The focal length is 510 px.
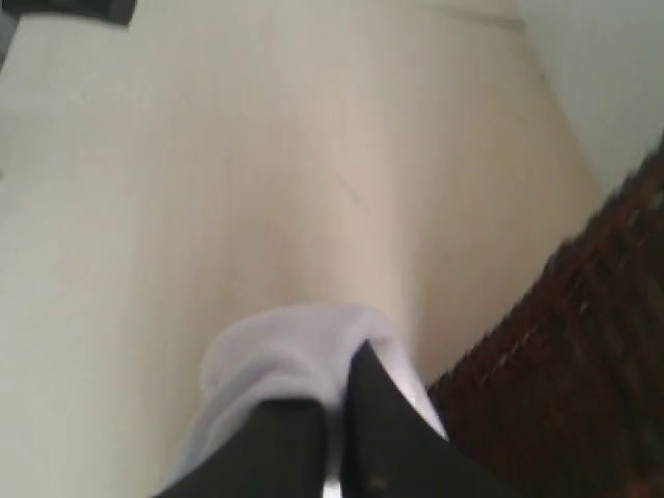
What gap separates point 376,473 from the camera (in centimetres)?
6.5

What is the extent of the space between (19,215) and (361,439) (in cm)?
43.3

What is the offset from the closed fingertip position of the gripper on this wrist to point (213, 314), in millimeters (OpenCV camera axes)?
(-94, 37, 294)

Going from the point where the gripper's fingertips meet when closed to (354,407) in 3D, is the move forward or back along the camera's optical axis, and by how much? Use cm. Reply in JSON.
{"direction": "back", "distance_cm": 3.6}

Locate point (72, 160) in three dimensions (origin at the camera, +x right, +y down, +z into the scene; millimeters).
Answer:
(-231, -62, 462)

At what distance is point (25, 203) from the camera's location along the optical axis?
1.402ft

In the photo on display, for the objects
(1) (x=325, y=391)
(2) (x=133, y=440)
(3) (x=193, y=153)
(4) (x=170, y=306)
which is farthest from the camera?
(3) (x=193, y=153)

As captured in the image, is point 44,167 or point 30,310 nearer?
point 30,310

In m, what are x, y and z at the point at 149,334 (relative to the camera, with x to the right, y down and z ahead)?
(-0.138, 0.081, 0.394)

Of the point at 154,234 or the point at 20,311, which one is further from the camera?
the point at 154,234

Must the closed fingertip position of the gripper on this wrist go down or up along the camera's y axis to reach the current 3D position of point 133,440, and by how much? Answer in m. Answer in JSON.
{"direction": "down", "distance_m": 0.111}

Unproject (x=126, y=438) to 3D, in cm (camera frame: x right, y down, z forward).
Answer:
(-13.9, 14.2, 35.0)

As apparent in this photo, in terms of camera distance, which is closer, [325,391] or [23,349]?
[325,391]

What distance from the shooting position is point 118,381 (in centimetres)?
37.0

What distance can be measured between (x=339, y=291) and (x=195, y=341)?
12.9 cm

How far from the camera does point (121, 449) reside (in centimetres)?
34.5

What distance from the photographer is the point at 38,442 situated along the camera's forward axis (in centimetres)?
33.5

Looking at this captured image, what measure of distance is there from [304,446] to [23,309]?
38.1cm

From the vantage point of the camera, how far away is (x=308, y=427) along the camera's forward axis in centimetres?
7.8

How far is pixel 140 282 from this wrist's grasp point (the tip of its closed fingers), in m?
0.332

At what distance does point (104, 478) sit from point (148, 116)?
1.072ft

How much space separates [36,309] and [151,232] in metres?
0.104

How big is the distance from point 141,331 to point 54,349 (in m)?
0.059

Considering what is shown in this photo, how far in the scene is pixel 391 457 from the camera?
7.0cm

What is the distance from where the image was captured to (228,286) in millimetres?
432

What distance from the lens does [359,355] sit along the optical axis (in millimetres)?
103

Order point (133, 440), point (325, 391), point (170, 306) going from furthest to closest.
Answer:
point (170, 306) → point (133, 440) → point (325, 391)
